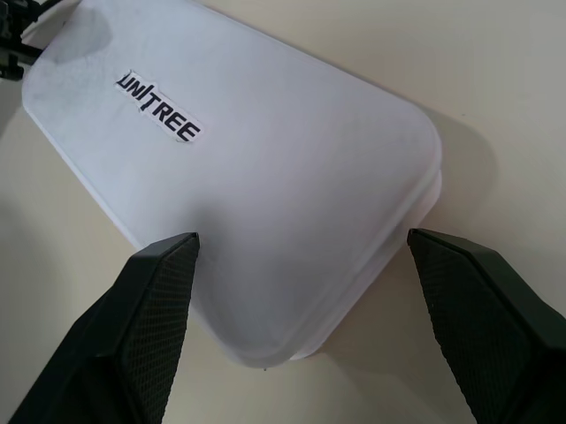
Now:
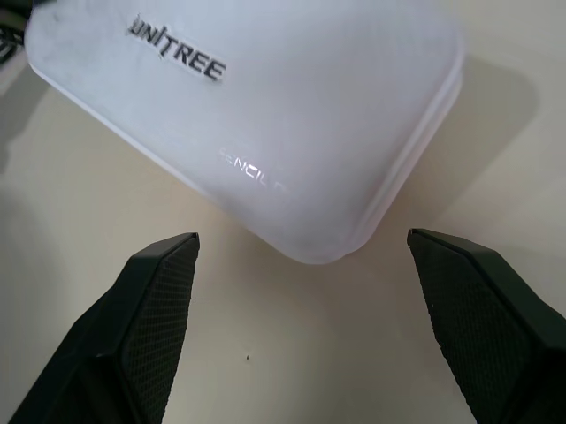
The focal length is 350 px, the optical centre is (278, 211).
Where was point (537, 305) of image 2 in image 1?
on the gripper
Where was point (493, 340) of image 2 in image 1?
on the gripper
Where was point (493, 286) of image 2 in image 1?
on the gripper
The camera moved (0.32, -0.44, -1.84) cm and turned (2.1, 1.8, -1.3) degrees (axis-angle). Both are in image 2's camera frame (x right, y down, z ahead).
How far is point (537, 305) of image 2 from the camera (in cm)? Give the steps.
Match in image 1: it moves with the camera, so can't triangulate
Depth by eye: about 6.1 cm
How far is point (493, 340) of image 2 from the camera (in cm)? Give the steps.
Match in image 1: it moves with the camera, so can't triangulate
Depth by eye: about 6.4 cm
